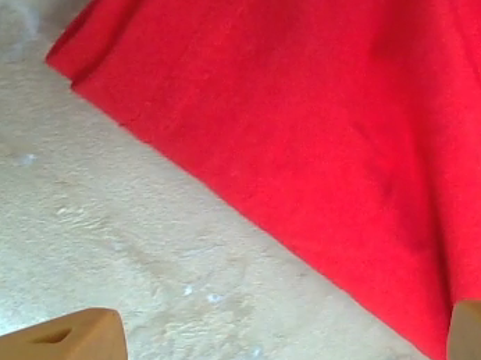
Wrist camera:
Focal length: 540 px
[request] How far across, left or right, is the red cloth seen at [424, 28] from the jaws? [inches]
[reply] Best guess: 1.5 inches to the right.
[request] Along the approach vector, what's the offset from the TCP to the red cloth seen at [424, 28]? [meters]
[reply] About 0.079 meters along the axis.
